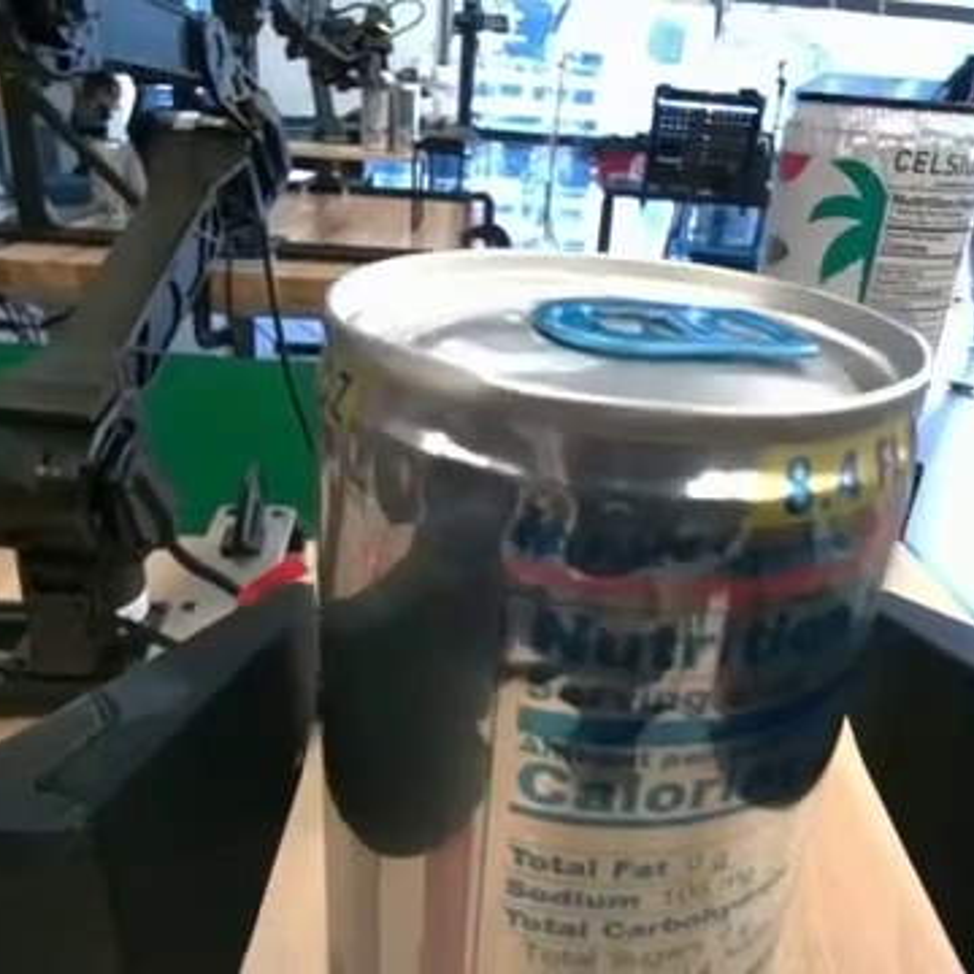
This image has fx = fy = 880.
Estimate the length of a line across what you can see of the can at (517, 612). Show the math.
Real size ~ 5.2 cm
Edges: (323, 612), (872, 612)
Size in the image = 872 - 323 = 549 px
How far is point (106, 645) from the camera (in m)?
0.422
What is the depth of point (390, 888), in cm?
8.8
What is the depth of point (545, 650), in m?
0.073
